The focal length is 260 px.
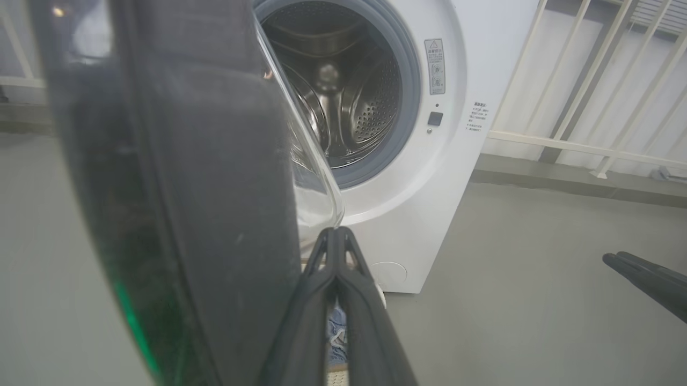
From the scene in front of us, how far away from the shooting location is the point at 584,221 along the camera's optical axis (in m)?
1.114

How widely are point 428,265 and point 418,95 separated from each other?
387 mm

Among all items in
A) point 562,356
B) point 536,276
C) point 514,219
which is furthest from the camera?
point 514,219

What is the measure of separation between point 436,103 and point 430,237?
0.283 m

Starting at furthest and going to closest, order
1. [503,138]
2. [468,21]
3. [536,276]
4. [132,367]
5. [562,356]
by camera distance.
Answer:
[503,138], [536,276], [562,356], [132,367], [468,21]

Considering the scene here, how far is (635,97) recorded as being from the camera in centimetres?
107.5

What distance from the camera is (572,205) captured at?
48.53 inches

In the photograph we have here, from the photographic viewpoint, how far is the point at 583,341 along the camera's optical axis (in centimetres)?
62.1

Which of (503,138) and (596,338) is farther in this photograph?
(503,138)

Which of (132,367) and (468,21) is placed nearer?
(468,21)

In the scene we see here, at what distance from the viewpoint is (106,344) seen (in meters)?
0.501

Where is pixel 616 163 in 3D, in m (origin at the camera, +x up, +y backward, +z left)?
(0.117, -1.236, -1.342)

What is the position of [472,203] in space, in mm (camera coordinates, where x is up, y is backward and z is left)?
(-72, -1141, -563)

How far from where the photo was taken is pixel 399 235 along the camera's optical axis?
1.849 ft

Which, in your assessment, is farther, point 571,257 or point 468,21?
point 571,257

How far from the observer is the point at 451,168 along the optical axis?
479 mm

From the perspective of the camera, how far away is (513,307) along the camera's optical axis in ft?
2.265

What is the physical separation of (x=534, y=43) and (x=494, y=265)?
3.313ft

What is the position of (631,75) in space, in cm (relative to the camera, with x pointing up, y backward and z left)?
(46.4, -102.5, -120.3)

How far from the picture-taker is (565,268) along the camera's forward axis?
84.4cm

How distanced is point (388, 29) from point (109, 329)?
2.531 ft

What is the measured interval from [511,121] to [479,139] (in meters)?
1.123

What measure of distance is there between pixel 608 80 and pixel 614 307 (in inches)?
37.52
